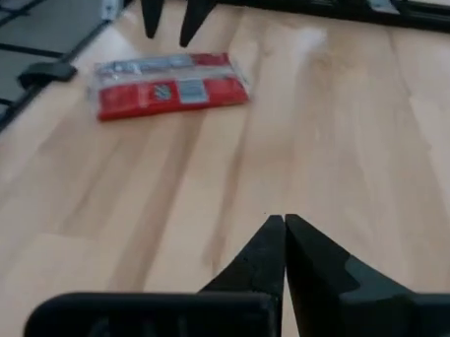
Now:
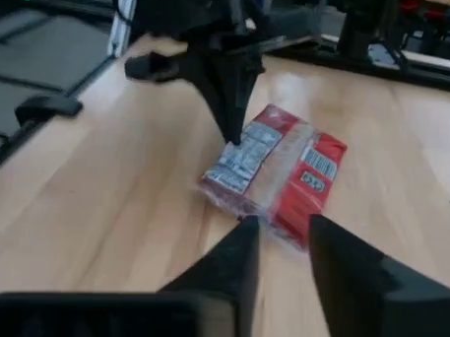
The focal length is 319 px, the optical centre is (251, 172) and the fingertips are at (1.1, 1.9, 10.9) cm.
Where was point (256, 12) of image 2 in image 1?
out of view
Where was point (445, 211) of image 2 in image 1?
[420, 157]
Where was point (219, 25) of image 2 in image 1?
out of view
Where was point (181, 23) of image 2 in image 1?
out of view
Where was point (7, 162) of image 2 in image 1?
[11, 124]
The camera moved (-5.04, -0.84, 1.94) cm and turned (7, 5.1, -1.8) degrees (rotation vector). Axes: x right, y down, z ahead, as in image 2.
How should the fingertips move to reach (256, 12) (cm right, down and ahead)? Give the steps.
Same point in image 1: out of view, so can't triangulate
Depth ≈ 23.8 cm
Right of the camera = (x − centre x) × depth / focal length = (256 − 251) × 23.8 / 319 = 0.4 cm
Down from the camera = (y − centre y) × depth / focal length = (12 − 172) × 23.8 / 319 = -11.9 cm
From the fingertips = (right, down, depth) − fingertips = (0.4, -11.9, 23.8) − (1.1, 1.9, 10.9) = (-0.7, -13.8, 12.9) cm
Between the fingers? no
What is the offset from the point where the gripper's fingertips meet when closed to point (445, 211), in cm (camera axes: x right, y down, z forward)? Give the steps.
Same point in image 1: (420, 157)
Lens distortion: small
Without the rotation = (420, 157) rotated by (-7, -5.1, 1.8) degrees = (385, 201)
Shift in x = 385 − 445 = -60 px
Pixels from centre = 385 − 251 = 134 px
Depth = (focal length × move right − pixels from centre × move ahead) / shift = (319 × (-5.04) − 134 × 1.94) / (-60) = (-1607.76 − 259.96) / (-60) = -1867.72 / (-60) = 31.1 cm
Right of the camera ≈ 19.0 cm
Down from the camera ≈ 3.9 cm
From the fingertips = (right, down, depth) − fingertips = (19.0, 3.9, 31.1) − (1.1, 1.9, 10.9) = (17.9, 2.0, 20.2) cm
Between the fingers? no
